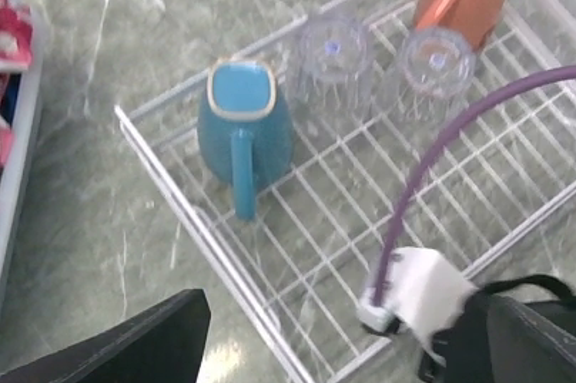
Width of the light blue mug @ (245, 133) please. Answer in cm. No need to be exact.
8 centimetres or so.
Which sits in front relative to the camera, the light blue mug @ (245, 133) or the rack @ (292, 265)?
the light blue mug
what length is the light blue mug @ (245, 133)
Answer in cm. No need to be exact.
close to 12 centimetres
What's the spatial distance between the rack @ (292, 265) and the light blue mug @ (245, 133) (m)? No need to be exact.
0.16 metres or so.
